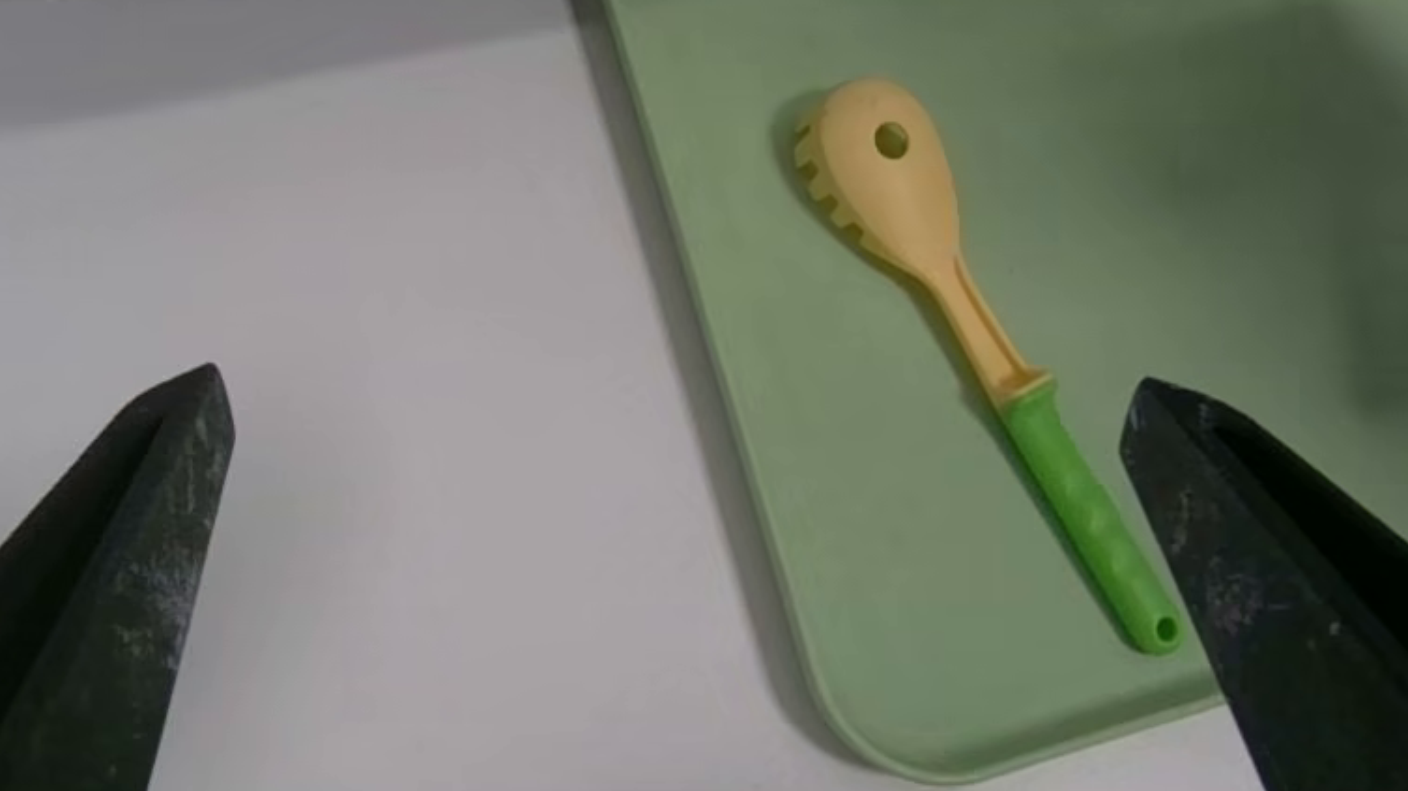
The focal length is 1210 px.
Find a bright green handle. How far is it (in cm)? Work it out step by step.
Pixel: (1126, 576)
Edge pixels: (1023, 395), (1164, 654)
Apparent size = √((1164 - 1023)² + (654 - 395)²) = 295 px
True size ≈ 7.6 cm
Depth = focal length × true size / apparent size = 1210 × 7.6 / 295 = 31.2 cm
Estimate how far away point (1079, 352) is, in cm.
33.3
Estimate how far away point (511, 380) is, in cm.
31.5
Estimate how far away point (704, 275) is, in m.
0.320
